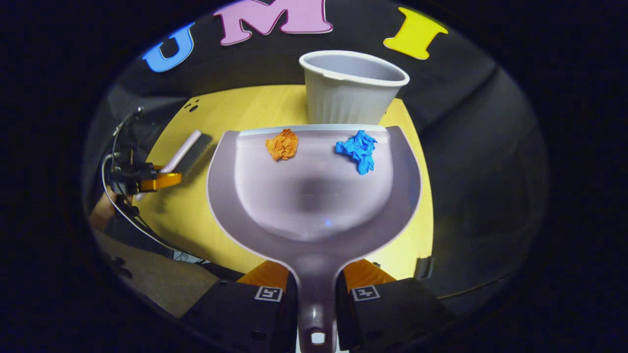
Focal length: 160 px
> Work out how far the orange paper wad near (282, 144) is from the camera's viewpoint. Roughly is fine.
About 0.17 metres.
> Work out how far the spot at pixel (379, 93) is from the camera's viewpoint. Roughly is fine.
About 0.21 metres.
> Work out how far the spot at pixel (315, 206) is from the camera's viewpoint. Roughly is fine.
About 0.16 metres.
> Work out how far the dustpan near (314, 196) is from the camera's viewpoint. Roughly is fine.
About 0.17 metres.
> Work out how far the garbage bin near (351, 88) is from the camera's viewpoint. Roughly is fine.
About 0.21 metres.
> Work out how far the blue paper wad near (358, 149) is from the camera's viewpoint. Roughly is fine.
About 0.17 metres.
> What's the camera's distance to the table near (196, 206)? Roughly is fine.
Maybe 0.36 metres.
